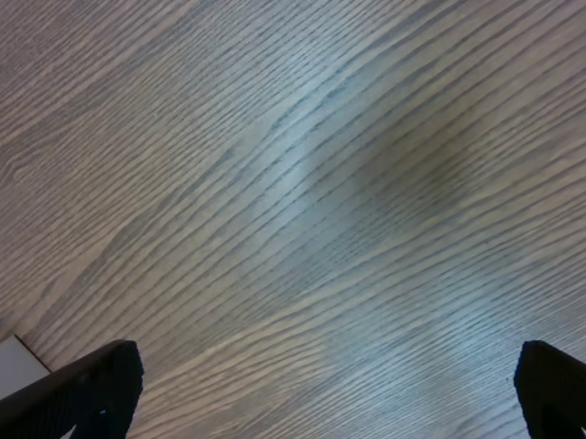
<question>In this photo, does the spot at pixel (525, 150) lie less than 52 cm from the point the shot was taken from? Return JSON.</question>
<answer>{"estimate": true}</answer>
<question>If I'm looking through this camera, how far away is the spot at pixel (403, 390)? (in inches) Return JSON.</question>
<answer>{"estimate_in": 12.4}</answer>
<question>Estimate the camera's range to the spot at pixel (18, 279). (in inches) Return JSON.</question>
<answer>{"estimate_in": 13.7}</answer>
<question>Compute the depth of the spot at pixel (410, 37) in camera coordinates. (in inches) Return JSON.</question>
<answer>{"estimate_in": 9.7}</answer>
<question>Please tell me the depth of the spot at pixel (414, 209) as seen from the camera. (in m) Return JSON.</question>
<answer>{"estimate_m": 0.275}</answer>
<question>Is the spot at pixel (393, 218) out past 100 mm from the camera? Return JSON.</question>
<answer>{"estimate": true}</answer>
